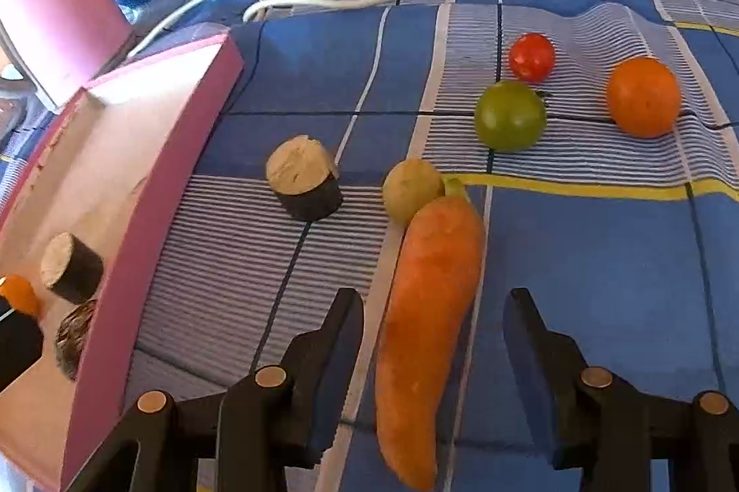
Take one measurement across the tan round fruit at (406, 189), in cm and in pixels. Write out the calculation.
True size ≈ 2.5 cm
Opposite edges: (385, 207), (433, 168)
Size in the image = sqrt((433 - 385)^2 + (207 - 168)^2) = 62 px
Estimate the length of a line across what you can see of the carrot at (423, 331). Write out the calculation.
True size ≈ 2.4 cm
Opposite edges: (384, 323), (457, 339)
Size in the image = sqrt((457 - 384)^2 + (339 - 323)^2) = 75 px
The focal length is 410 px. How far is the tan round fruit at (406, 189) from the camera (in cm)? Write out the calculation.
Depth = focal length * true size / size in the image = 410 * 2.5 / 62 = 16.5 cm
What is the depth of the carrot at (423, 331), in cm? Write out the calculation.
Depth = focal length * true size / size in the image = 410 * 2.4 / 75 = 13.1 cm
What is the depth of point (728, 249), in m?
0.140
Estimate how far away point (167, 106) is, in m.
0.258
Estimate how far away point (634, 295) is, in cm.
13.7
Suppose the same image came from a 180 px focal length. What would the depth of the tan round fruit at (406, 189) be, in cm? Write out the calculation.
Depth = focal length * true size / size in the image = 180 * 2.5 / 62 = 7.3 cm
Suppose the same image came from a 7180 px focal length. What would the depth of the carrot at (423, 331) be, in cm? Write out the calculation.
Depth = focal length * true size / size in the image = 7180 * 2.4 / 75 = 229.8 cm
